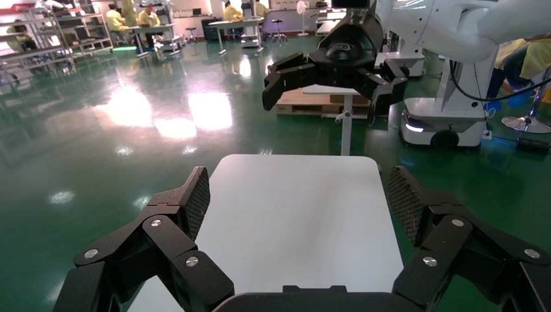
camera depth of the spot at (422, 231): 4.8 inches
